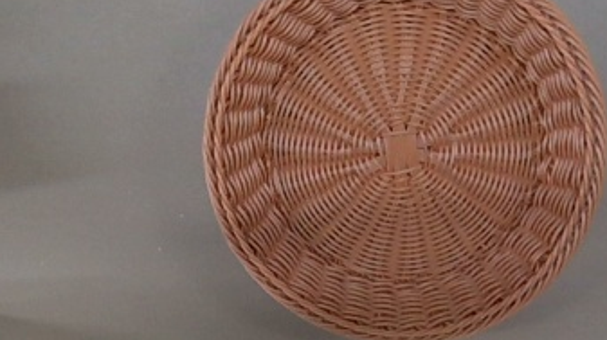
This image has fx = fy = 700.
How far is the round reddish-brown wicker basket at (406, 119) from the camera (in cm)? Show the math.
Actual size ≈ 28.9 cm
Edge pixels: (206, 142), (606, 142)
Size in the image = 606 - 206 = 400 px
Depth = focal length · actual size / size in the image = 700 · 28.9 / 400 = 50.6 cm
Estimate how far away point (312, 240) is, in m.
0.57
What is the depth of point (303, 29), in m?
0.51
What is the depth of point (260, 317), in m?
0.61
